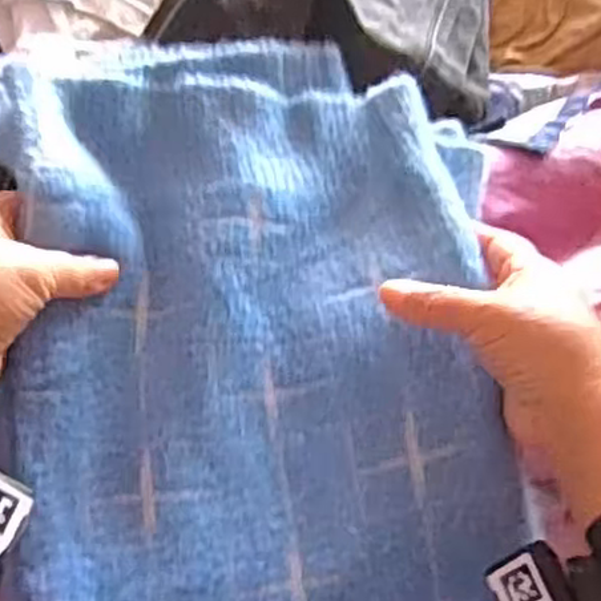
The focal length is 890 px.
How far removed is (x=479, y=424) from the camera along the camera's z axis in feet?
1.38

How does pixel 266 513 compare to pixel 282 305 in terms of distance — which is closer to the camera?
pixel 266 513

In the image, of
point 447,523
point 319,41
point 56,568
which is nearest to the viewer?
point 56,568

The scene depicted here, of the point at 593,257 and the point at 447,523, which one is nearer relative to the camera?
the point at 447,523

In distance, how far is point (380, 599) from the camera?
1.291 feet

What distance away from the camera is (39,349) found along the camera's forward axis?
400mm

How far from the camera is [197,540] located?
15.26 inches

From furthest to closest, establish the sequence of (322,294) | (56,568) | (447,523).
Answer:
(322,294) → (447,523) → (56,568)

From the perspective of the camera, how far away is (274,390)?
1.404ft

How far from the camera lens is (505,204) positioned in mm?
534

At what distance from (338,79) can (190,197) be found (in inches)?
4.96

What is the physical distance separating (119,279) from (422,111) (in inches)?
7.80

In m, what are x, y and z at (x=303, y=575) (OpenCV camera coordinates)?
(0.001, 0.121, 0.391)

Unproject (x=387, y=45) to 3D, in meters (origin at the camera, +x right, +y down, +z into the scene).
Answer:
(0.050, -0.149, 0.536)

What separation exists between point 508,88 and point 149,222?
0.30 metres

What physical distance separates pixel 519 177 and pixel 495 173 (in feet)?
0.06

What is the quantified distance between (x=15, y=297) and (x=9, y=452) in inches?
2.98

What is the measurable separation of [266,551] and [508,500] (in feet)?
0.37

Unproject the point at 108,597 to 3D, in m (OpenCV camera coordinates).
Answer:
(-0.081, 0.126, 0.371)

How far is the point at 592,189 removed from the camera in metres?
0.56

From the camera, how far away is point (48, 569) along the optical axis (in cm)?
36.9

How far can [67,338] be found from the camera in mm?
405

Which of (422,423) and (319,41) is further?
(319,41)
